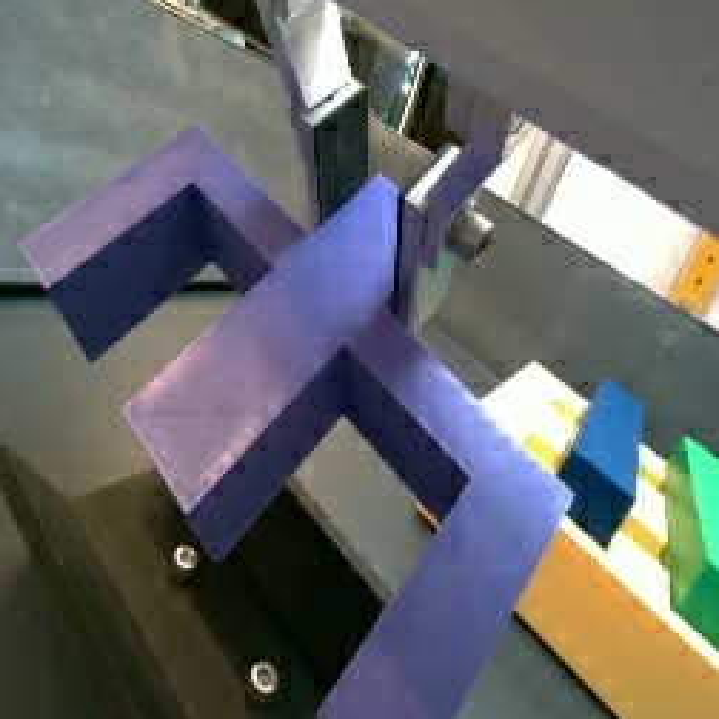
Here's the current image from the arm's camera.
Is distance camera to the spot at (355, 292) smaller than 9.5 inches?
yes

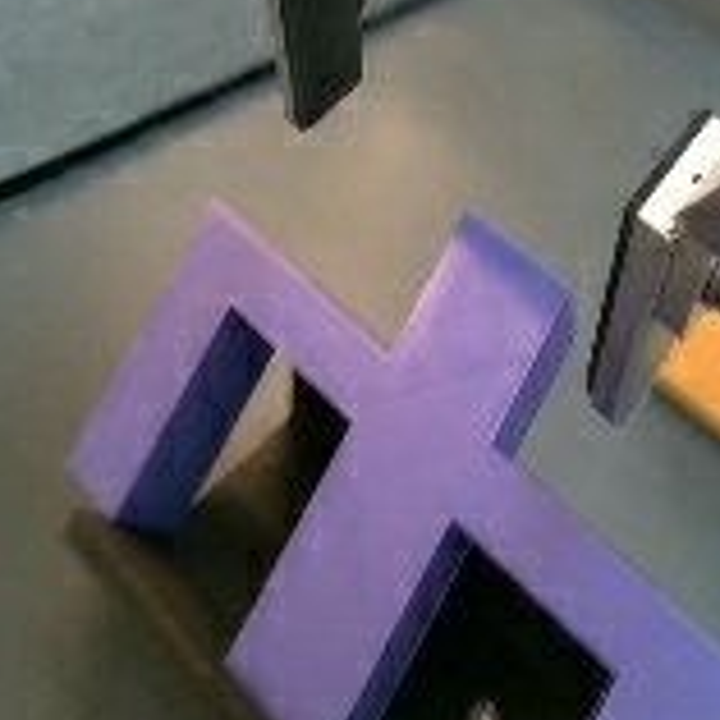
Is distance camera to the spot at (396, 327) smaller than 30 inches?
yes

